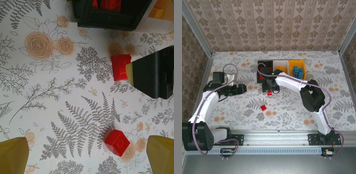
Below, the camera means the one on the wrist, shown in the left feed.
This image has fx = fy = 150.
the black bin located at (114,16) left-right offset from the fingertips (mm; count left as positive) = -45
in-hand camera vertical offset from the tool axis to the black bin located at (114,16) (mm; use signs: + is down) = -67
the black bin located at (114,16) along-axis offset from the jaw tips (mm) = 198
